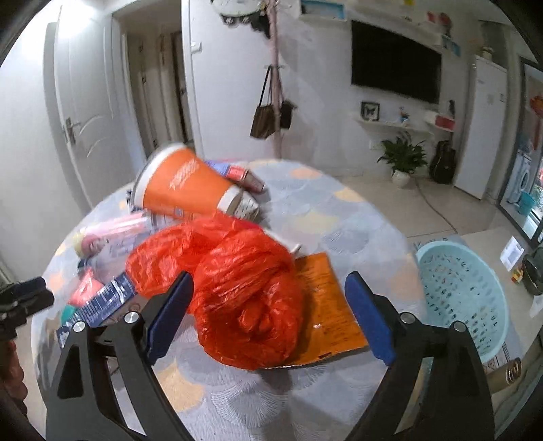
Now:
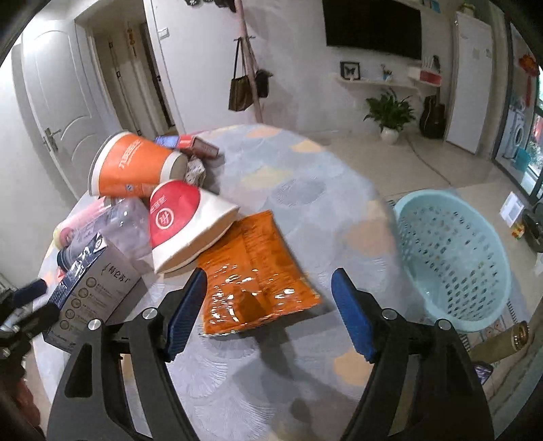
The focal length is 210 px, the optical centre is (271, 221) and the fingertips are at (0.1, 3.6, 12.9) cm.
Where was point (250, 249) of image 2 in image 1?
[311, 290]
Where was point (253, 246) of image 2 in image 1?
[313, 287]
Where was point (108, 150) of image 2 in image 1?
[158, 164]
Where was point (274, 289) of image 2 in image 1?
[332, 329]
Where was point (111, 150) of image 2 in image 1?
[161, 165]
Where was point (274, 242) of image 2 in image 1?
[332, 286]
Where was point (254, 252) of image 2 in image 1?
[314, 293]
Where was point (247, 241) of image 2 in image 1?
[307, 281]
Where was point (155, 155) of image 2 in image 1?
[216, 184]
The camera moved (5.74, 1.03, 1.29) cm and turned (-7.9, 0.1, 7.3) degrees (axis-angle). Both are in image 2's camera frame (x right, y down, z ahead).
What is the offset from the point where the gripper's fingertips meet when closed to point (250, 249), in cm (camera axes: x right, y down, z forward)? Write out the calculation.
Same point in image 1: (311, 290)
Lens distortion: small
Corrected for the turn = (311, 290) rotated by (7.9, -0.1, -7.3) degrees = (316, 254)
Shift in x = 316 − 250 = 66 px
Pixels from centre = 316 − 271 = 45 px
Depth = (focal length × move right − pixels from centre × move ahead) ÷ shift = (210 × 5.74 − 45 × 1.29) ÷ 66 = (1205.4 − 58.05) ÷ 66 = 1147.35 ÷ 66 = 17.4 cm
Right of the camera = (x − centre x) × depth ÷ focal length = (250 − 271) × 17.4 ÷ 210 = -1.7 cm
Down from the camera = (y − centre y) × depth ÷ focal length = (249 − 221) × 17.4 ÷ 210 = 2.3 cm
From the fingertips = (right, down, depth) − fingertips = (-1.7, 2.3, 17.4) − (0.1, 3.6, 12.9) = (-1.8, -1.3, 4.5) cm
Between the fingers? no
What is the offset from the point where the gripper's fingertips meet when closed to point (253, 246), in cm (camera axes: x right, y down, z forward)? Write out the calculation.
Same point in image 1: (313, 287)
Lens distortion: small
Corrected for the turn = (313, 287) rotated by (7.9, -0.1, -7.3) degrees = (317, 251)
Shift in x = 317 − 253 = 64 px
Pixels from centre = 317 − 271 = 46 px
Depth = (focal length × move right − pixels from centre × move ahead) ÷ shift = (210 × 5.74 − 46 × 1.29) ÷ 64 = (1205.4 − 59.34) ÷ 64 = 1146.06 ÷ 64 = 17.9 cm
Right of the camera = (x − centre x) × depth ÷ focal length = (253 − 271) × 17.9 ÷ 210 = -1.5 cm
Down from the camera = (y − centre y) × depth ÷ focal length = (246 − 221) × 17.9 ÷ 210 = 2.1 cm
From the fingertips = (right, down, depth) − fingertips = (-1.5, 2.1, 17.9) − (0.1, 3.6, 12.9) = (-1.6, -1.5, 5.0) cm
Between the fingers? no
